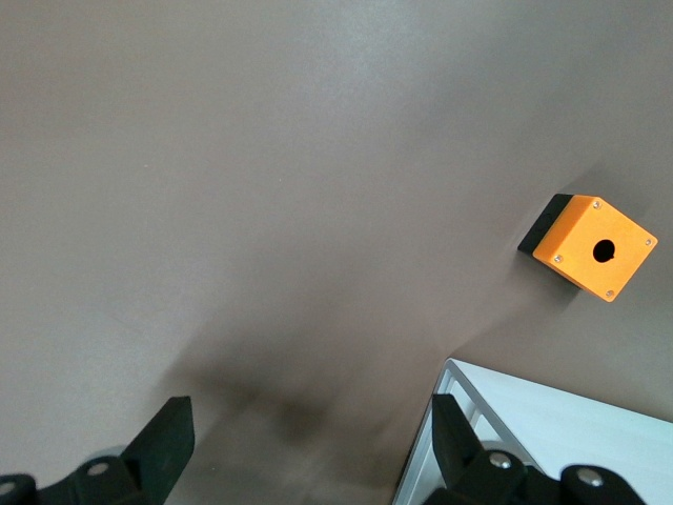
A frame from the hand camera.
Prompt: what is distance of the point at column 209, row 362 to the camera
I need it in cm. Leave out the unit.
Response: 43.3

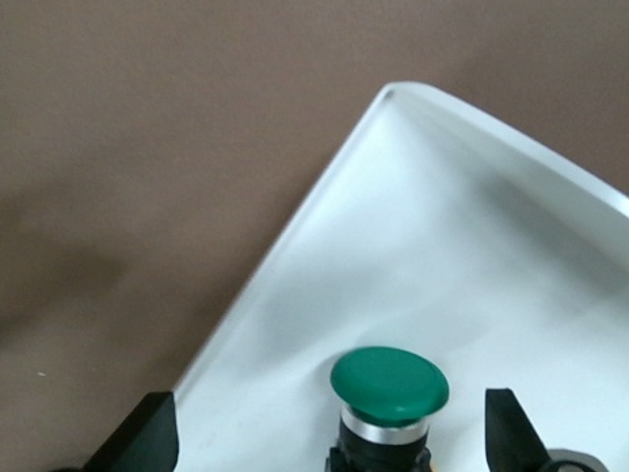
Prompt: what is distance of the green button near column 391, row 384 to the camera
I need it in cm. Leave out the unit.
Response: 16.1

